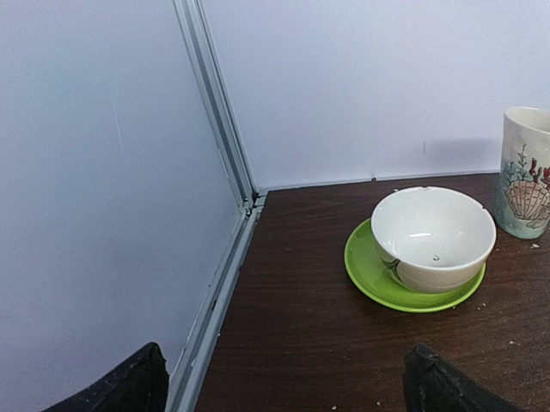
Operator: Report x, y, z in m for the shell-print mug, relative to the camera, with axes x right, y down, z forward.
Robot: 0.252, -0.044, 0.224
